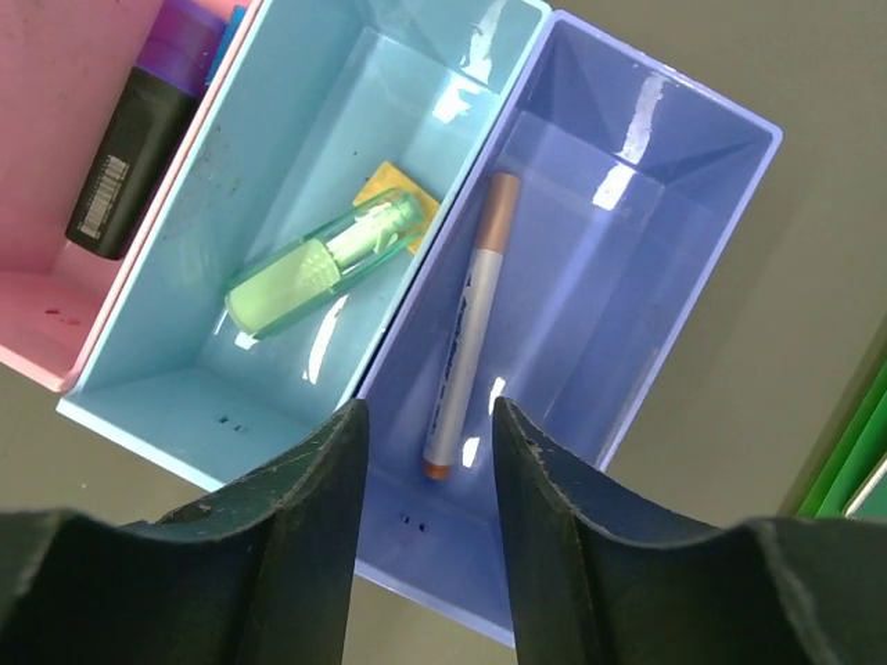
Prompt: Does the mint green marker at (312, 269) measure wider than 4 cm across? Answer yes or no.
Response: no

Prompt: From the camera, how far is the pink bin at (69, 54)?
Response: 18.6 cm

Prompt: Tell me how long the mint green marker at (312, 269) is, end to end.
Response: 8.4 cm

Prompt: How far do you reckon the mint green marker at (312, 269) is from the blue bin at (639, 165)?
Response: 13.4 cm

